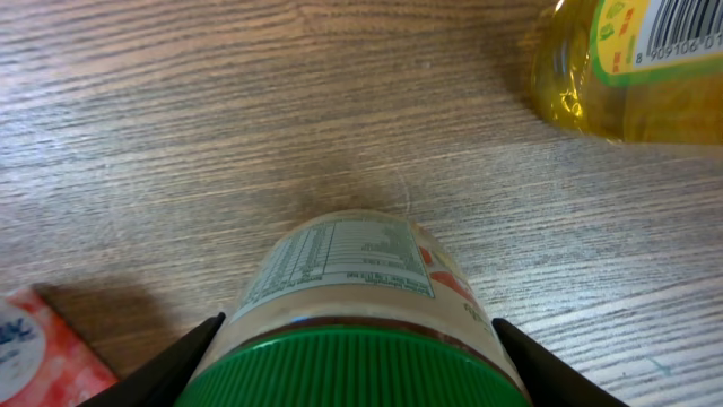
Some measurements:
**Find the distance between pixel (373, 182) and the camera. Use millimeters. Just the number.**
133

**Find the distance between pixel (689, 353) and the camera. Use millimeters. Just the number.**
164

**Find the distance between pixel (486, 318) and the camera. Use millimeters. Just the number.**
80

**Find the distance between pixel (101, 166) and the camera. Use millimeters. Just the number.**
122

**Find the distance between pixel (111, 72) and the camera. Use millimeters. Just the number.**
117

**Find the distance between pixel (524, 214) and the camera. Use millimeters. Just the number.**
142

